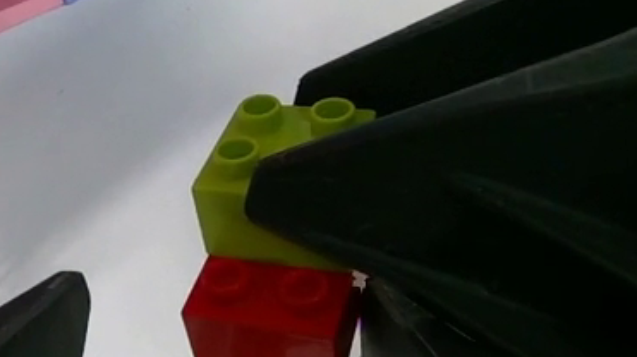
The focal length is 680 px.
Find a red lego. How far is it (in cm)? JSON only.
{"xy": [263, 321], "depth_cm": 13.0}
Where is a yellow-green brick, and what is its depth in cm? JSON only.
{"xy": [266, 126], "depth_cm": 14.0}
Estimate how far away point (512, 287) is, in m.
0.112
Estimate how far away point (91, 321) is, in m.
0.284
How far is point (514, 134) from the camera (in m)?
0.096
